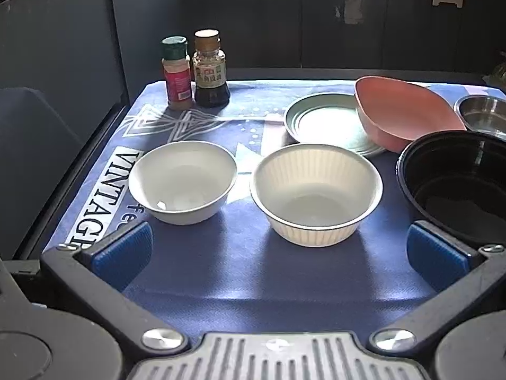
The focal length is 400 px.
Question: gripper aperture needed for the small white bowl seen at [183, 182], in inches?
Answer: 4.1 inches.

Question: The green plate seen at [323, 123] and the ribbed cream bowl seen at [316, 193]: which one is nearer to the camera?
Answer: The ribbed cream bowl.

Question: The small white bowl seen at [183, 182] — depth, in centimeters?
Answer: 39.9 centimeters.

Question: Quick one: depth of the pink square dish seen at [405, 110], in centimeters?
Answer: 51.7 centimeters.

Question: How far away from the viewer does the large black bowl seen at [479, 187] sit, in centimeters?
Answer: 40.1 centimeters.

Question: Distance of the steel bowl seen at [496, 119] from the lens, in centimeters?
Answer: 51.8 centimeters.

